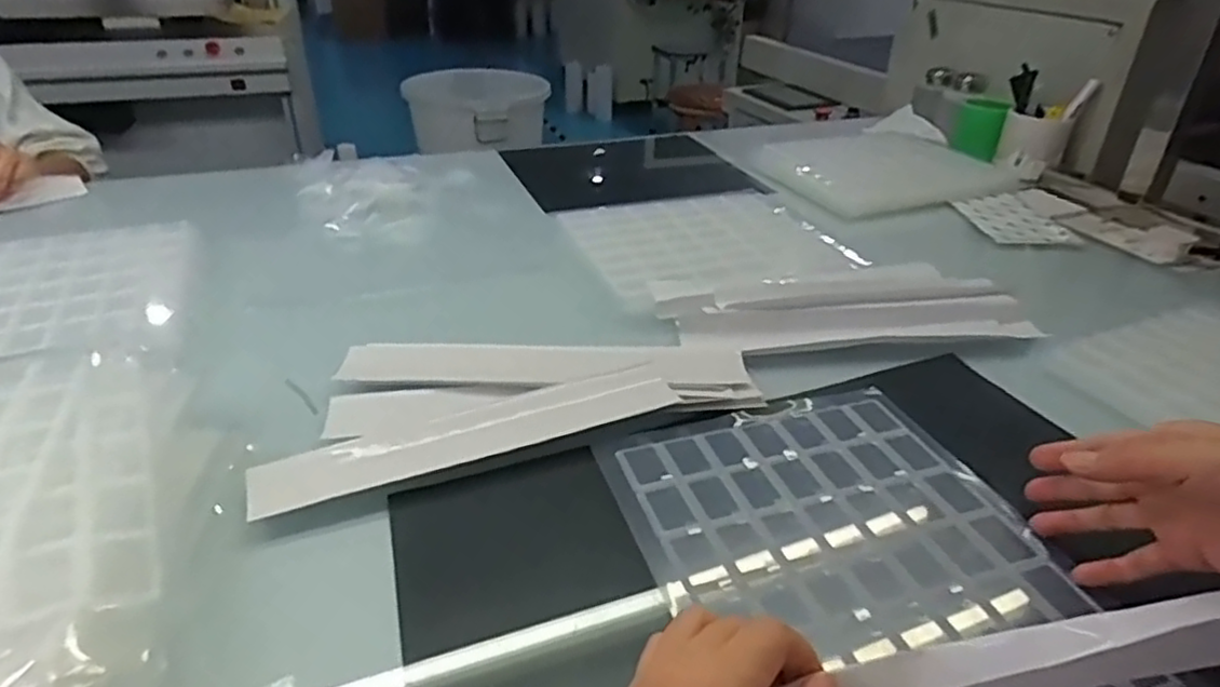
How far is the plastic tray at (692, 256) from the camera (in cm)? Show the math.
Edges: (556, 216), (866, 264)
Physical span ≈ 35.2 cm
Span in pixels = √((866 − 556)² + (264 − 216)²) = 314 px
Focal length ≈ 720 px
Depth = focal length × physical span ÷ span in pixels = 720 × 35.2 ÷ 314 = 80.7 cm
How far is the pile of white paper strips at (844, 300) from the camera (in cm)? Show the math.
Edges: (658, 315), (1013, 298)
Physical span ≈ 33.3 cm
Span in pixels = √((1013 − 658)² + (315 − 298)²) = 355 px
Depth = focal length × physical span ÷ span in pixels = 720 × 33.3 ÷ 355 = 67.5 cm
